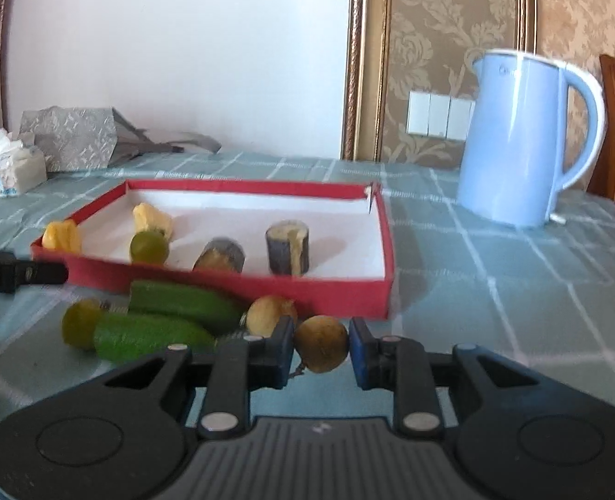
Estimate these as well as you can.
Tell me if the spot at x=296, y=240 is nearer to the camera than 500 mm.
Yes.
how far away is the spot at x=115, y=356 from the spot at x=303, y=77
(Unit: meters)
0.731 m.
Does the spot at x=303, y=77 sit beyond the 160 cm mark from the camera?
No.
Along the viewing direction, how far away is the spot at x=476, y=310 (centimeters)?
24.5 cm.
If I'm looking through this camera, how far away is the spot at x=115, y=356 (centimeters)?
17.2 cm.
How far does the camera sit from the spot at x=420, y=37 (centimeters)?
57.5 cm.
